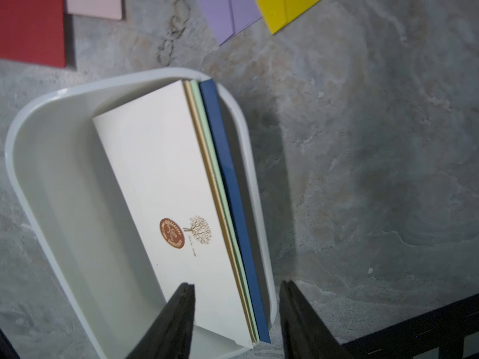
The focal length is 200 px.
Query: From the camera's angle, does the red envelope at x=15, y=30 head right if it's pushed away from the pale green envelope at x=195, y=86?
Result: no
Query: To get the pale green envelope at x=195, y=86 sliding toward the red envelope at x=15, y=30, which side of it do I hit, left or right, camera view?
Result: right
